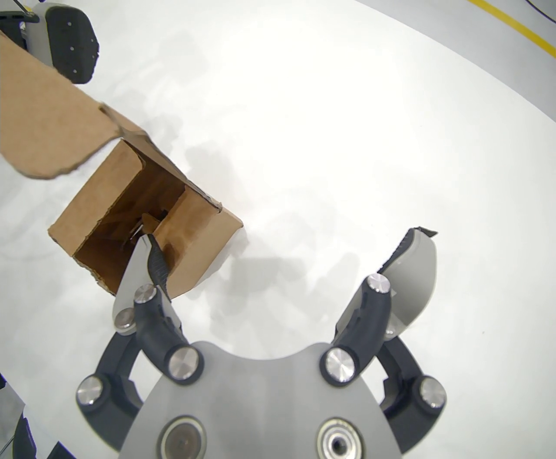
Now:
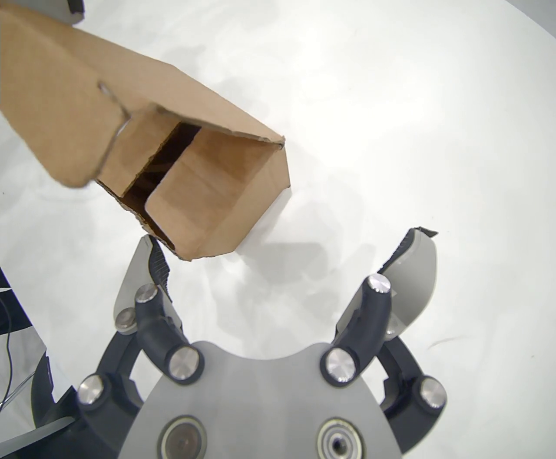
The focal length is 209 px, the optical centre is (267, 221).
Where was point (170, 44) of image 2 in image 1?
[120, 92]
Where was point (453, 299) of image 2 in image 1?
hidden
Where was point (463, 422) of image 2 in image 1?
hidden
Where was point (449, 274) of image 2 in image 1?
hidden
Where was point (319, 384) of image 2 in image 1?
on the gripper
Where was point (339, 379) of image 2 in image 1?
on the gripper
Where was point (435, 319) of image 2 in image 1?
hidden
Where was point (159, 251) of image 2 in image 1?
on the gripper
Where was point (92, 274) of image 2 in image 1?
[61, 321]
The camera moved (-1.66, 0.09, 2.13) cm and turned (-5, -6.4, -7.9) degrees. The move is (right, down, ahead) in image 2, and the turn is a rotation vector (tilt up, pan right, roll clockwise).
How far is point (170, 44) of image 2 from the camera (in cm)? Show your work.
In image 1: (120, 92)
Lens distortion: too large to triangulate
Depth by eye: about 21.3 cm
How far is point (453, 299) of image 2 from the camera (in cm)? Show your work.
In image 1: hidden, so can't triangulate
Depth by eye: about 15.1 cm
